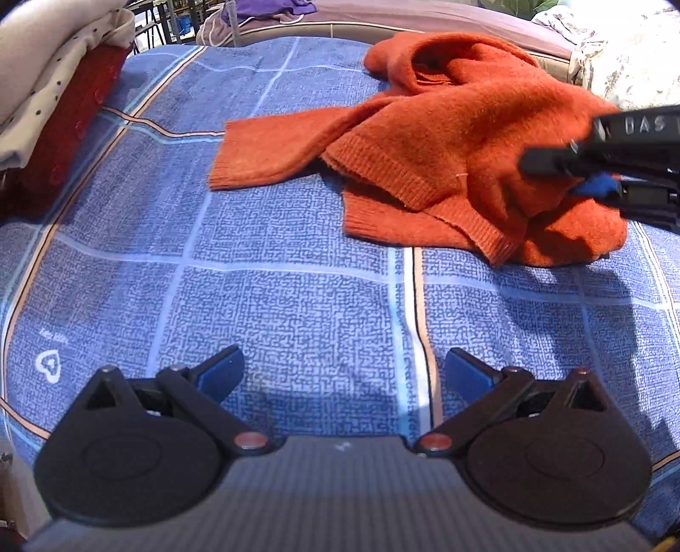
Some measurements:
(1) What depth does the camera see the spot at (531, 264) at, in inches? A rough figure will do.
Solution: approx. 8 inches
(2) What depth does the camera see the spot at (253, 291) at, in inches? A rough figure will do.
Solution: approx. 8 inches
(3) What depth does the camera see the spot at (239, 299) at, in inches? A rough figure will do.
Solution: approx. 7 inches
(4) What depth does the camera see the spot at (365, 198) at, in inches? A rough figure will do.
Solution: approx. 9 inches
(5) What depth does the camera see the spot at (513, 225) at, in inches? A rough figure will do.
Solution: approx. 7 inches
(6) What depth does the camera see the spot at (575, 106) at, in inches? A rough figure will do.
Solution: approx. 5 inches
